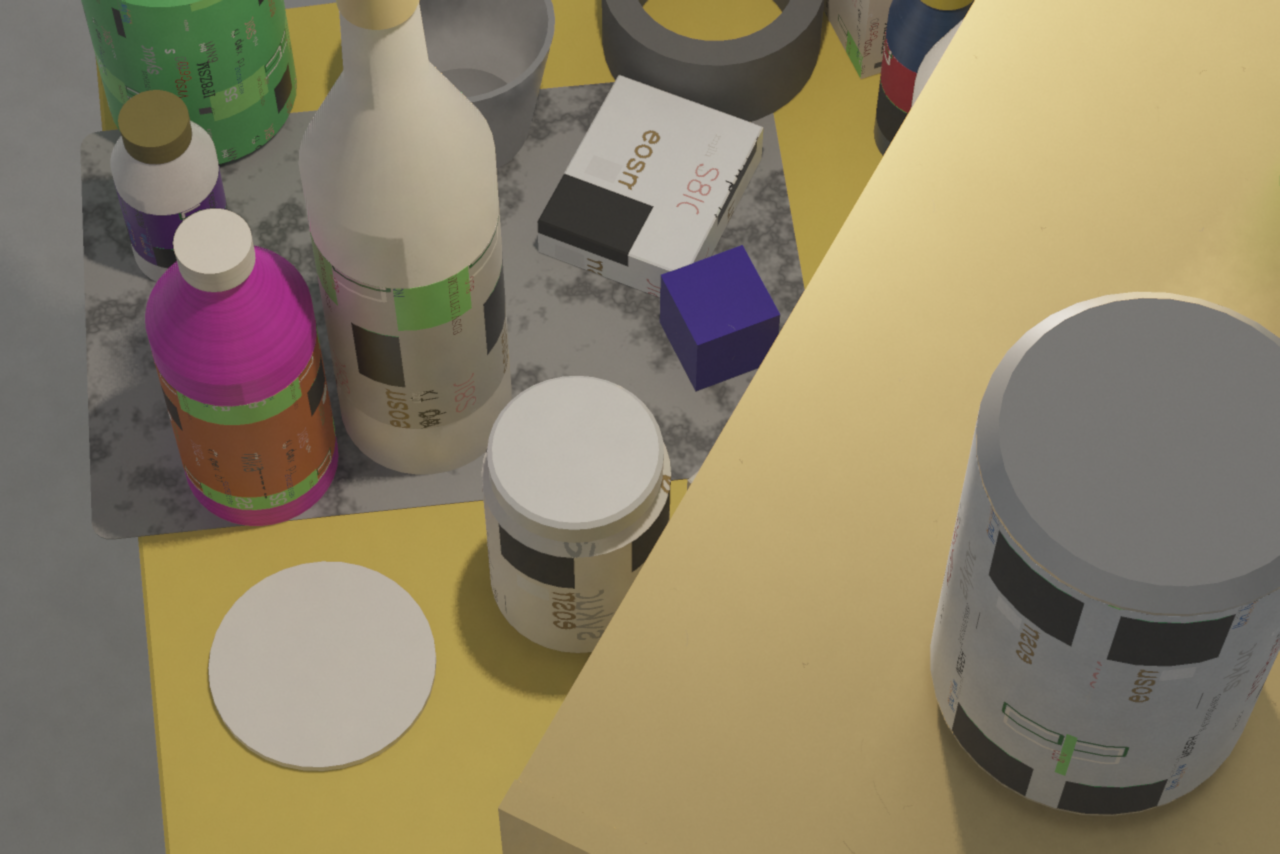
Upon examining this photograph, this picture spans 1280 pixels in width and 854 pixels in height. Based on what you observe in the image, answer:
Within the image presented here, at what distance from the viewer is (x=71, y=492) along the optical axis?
2.024 meters

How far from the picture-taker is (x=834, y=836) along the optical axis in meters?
0.648

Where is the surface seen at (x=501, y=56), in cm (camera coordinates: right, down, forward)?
(-6.5, -17.3, 135.1)

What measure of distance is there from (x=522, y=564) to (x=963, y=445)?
0.477 meters

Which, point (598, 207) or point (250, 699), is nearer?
point (250, 699)

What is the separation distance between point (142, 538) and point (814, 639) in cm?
62.6

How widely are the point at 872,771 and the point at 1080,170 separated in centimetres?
17.7

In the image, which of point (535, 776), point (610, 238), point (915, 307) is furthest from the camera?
point (610, 238)

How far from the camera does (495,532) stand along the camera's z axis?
1.157 meters

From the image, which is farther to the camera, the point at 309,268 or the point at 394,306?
the point at 309,268

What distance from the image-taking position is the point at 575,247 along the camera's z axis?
1300 millimetres

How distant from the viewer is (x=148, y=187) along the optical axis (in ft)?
4.086

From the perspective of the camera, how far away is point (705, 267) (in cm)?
126.6

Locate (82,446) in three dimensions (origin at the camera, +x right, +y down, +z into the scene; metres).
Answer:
(-0.394, 0.014, 2.043)

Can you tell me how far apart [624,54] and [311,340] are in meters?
0.254

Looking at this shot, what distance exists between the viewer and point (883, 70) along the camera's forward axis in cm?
130.3

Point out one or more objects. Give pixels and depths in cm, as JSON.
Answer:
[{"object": "jar", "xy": [572, 506], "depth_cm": 112.5}, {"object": "cube", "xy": [718, 317], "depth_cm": 125.3}]

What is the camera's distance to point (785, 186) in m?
1.336
